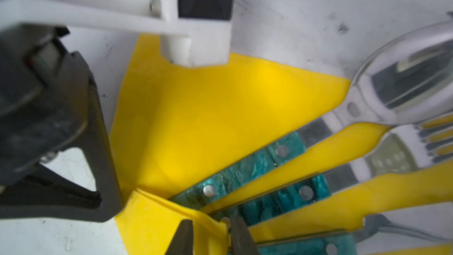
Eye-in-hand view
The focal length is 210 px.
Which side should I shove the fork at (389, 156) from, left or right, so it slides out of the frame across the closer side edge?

left

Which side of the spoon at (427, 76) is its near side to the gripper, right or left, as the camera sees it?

left

